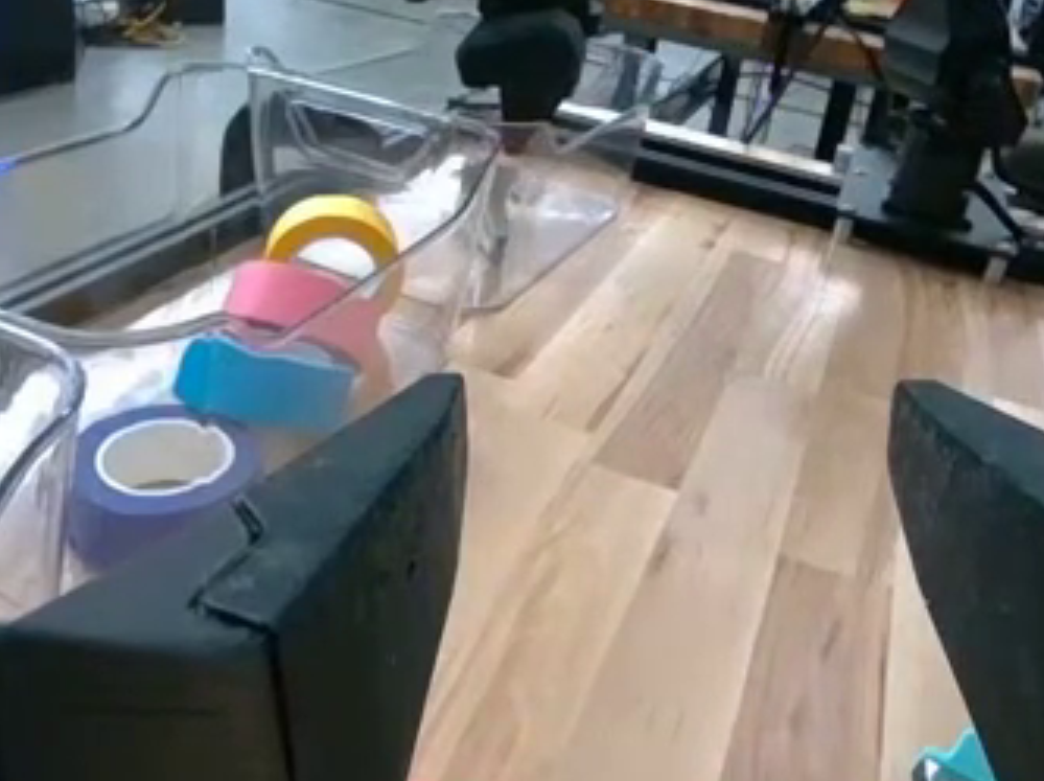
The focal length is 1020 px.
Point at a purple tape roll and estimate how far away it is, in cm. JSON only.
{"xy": [164, 465], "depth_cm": 33.2}
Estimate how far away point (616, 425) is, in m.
0.455
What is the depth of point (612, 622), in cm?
34.0
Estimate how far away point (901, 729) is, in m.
0.316
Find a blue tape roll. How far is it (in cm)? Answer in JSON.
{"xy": [261, 387], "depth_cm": 36.3}
